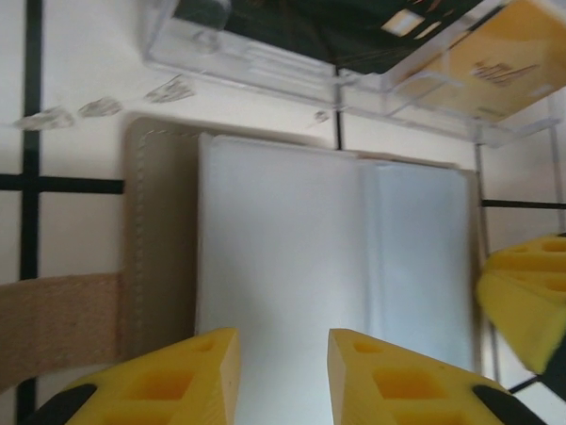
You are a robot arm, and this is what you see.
Is it the dark credit card at (337, 19) or the surface at (54, 338) that's closer to the camera?

surface at (54, 338)

Say which is more distant from the camera: the surface at (447, 335) or the surface at (486, 252).

surface at (486, 252)

How far is the surface at (438, 209) from where the picture was taken in centimetres? Digits only.

15.8

Compute the depth of the surface at (499, 133) in camera coordinates. Give it in centimetres. Digits only.

21.1

How far is the surface at (49, 9) located from the dark credit card at (337, 19) in centimetres? Digits only.

8.1

What's the distance from my viewpoint to the surface at (244, 298) in centimetres? Digits only.

10.4

So how far away from us is the surface at (49, 9) in this picture in centimetres? Digits only.

9.2

